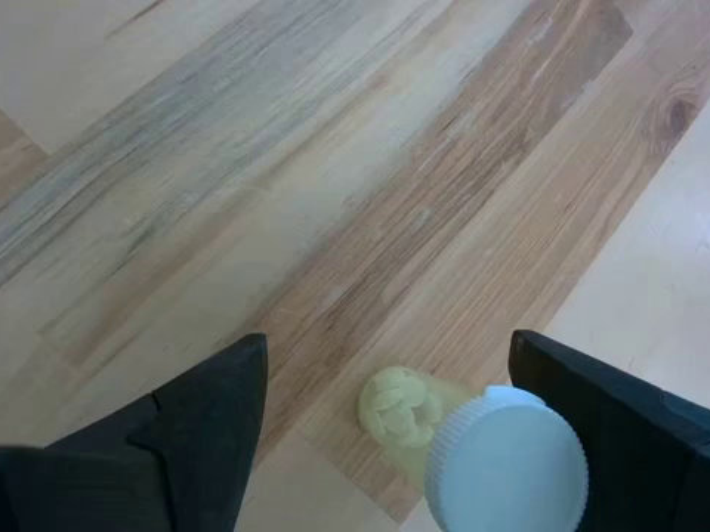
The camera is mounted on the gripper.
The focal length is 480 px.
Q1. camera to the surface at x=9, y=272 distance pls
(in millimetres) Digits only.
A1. 103

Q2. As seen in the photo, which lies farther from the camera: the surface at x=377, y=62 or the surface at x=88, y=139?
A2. surface at x=377, y=62

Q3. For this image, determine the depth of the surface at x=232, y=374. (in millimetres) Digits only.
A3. 82

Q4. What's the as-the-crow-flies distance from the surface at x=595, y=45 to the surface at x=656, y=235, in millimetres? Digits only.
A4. 74

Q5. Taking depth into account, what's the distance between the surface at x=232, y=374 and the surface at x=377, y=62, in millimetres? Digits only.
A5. 103

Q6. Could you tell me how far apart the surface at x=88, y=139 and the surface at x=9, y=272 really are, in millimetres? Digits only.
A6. 35

